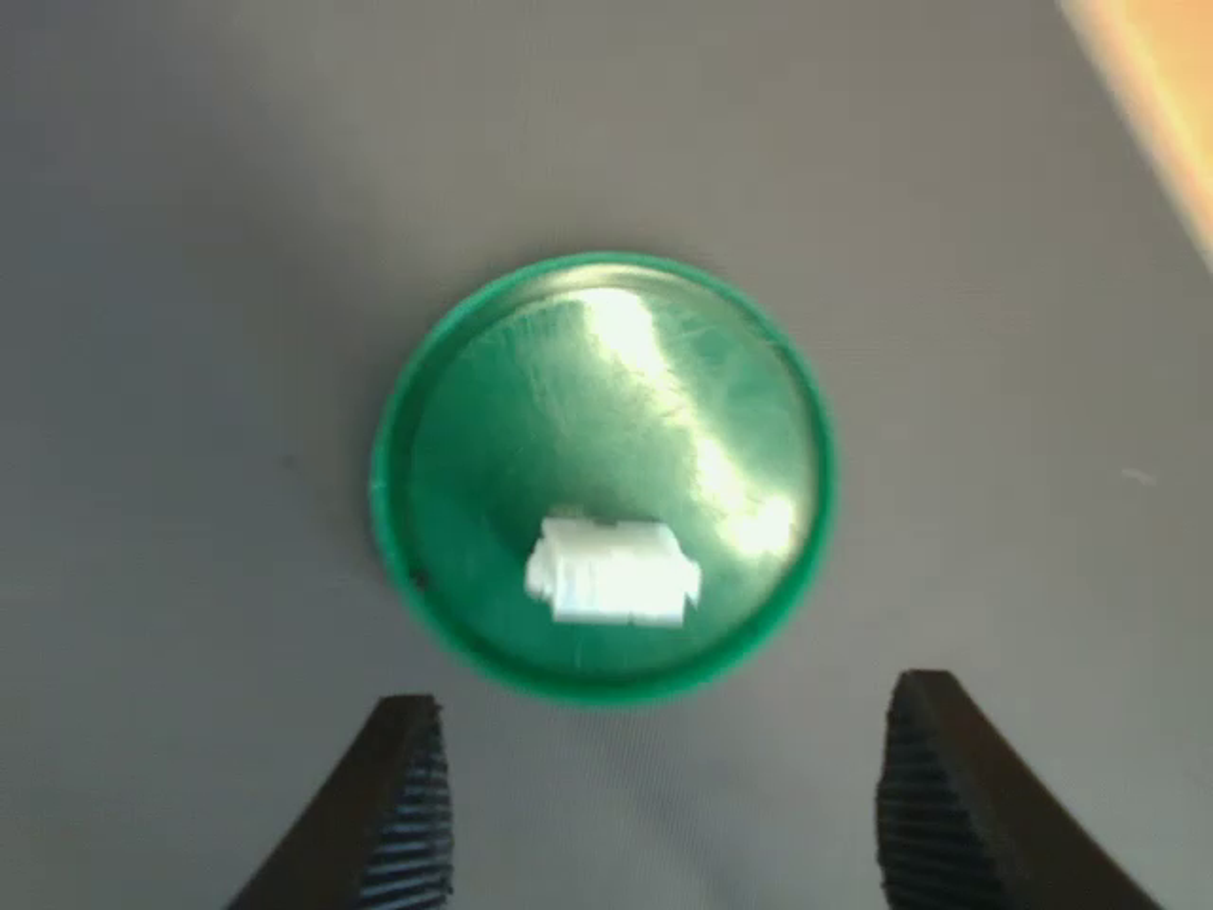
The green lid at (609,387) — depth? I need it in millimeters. 210 millimeters
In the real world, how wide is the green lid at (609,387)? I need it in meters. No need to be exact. 0.08 meters
